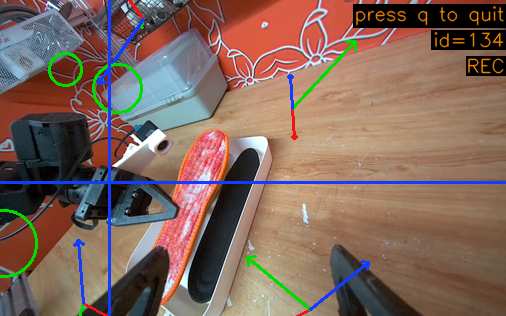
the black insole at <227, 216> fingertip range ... 0.190 m
